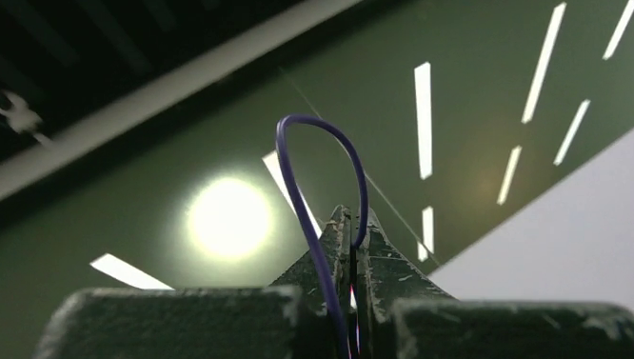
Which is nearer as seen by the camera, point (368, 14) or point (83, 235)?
point (83, 235)

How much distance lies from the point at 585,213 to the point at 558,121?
39.1 centimetres

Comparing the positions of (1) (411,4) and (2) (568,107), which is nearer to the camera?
(2) (568,107)

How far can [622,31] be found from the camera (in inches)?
46.94

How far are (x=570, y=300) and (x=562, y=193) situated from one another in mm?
943

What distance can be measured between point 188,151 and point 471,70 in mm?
917

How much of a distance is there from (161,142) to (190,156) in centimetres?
13.2

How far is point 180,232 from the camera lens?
114.9 cm

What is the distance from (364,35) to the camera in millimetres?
1415

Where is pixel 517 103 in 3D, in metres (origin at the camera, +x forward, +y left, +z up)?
(1.151, -0.589, 0.223)

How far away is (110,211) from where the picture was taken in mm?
1243

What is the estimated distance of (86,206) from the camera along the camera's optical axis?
1.274 m

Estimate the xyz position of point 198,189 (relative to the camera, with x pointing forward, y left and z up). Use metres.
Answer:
(1.211, 0.335, -0.026)

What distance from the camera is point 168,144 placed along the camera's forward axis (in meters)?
1.330

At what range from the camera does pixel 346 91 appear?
4.246 ft

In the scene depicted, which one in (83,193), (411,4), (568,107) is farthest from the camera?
(411,4)

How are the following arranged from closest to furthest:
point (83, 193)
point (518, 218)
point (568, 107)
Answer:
point (518, 218)
point (568, 107)
point (83, 193)

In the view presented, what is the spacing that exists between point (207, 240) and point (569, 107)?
1070mm

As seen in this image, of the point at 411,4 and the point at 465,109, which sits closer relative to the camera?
the point at 465,109

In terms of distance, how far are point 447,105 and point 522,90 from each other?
0.745 ft

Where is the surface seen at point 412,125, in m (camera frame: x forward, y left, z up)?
(1.180, -0.281, 0.159)

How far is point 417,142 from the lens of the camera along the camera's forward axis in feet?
3.755

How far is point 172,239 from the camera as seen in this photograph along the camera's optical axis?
1143 mm
